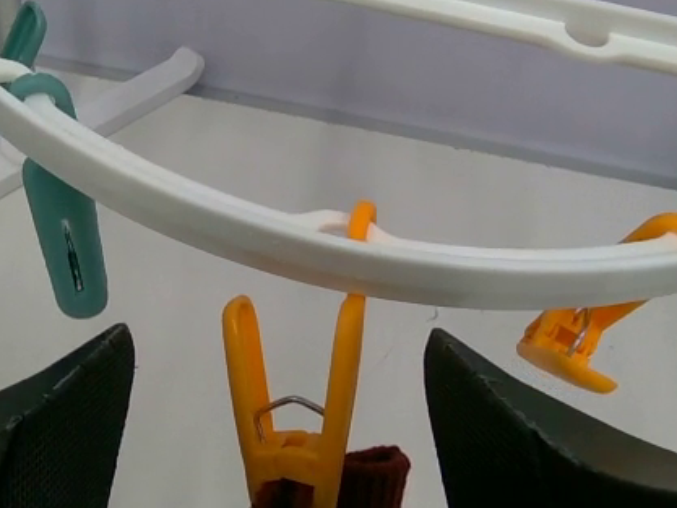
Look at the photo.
From the viewpoint of this photo, point (322, 7) is 0.57 m away.
From the viewpoint of this photo, point (572, 445) is 0.08 m away.
Looking through the camera, point (557, 260) is about 0.12 m away.
In the real scene, point (322, 7) and point (239, 81) are separated by 0.12 m, point to point.
